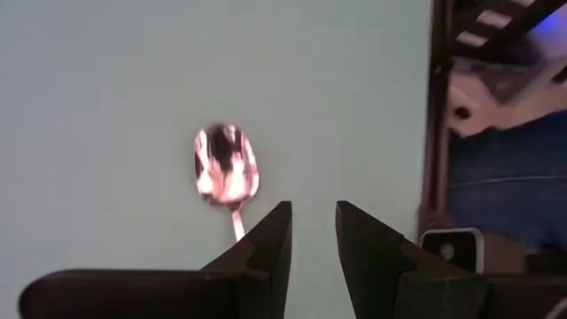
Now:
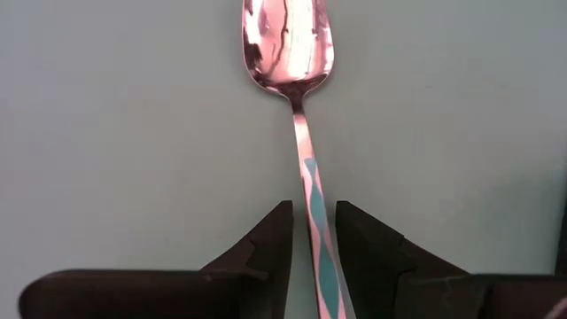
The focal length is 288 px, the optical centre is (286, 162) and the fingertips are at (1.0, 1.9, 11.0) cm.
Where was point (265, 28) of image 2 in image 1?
[211, 158]
